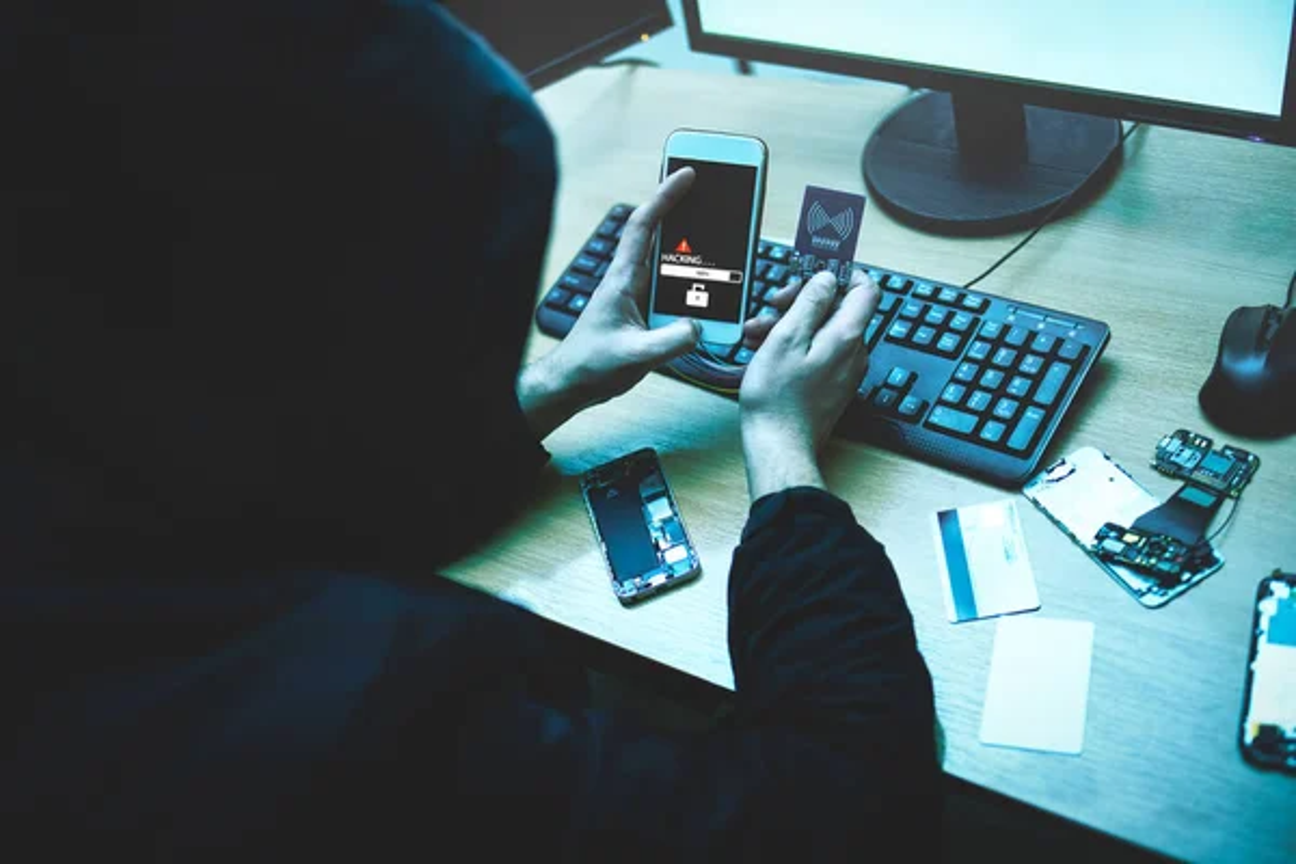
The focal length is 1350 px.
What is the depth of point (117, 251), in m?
0.659
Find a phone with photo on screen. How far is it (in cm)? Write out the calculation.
Location: (709, 234)
Edge pixels: (703, 340), (722, 132)
Apparent span = √((722 − 703)² + (340 − 132)²) = 209 px
Real span ≈ 14.8 cm
Depth = focal length × real span / apparent span = 1350 × 14.8 / 209 = 95.6 cm
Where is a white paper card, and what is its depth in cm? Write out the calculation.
Location: (1037, 685)
Edge pixels: (1027, 748), (1050, 618)
Apparent span = √((1050 − 1027)² + (748 − 618)²) = 132 px
Real span ≈ 7.9 cm
Depth = focal length × real span / apparent span = 1350 × 7.9 / 132 = 80.8 cm
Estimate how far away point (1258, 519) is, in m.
0.851
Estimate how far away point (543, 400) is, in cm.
96.9
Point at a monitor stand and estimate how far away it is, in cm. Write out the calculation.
Location: (981, 160)
Edge pixels: (865, 171), (1117, 145)
Apparent span = √((1117 − 865)² + (171 − 145)²) = 253 px
Real span ≈ 20.3 cm
Depth = focal length × real span / apparent span = 1350 × 20.3 / 253 = 108.3 cm
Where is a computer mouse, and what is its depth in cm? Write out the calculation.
Location: (1253, 374)
Edge pixels: (1245, 433), (1266, 305)
Apparent span = √((1266 − 1245)² + (433 − 305)²) = 130 px
Real span ≈ 8.4 cm
Depth = focal length × real span / apparent span = 1350 × 8.4 / 130 = 87.2 cm
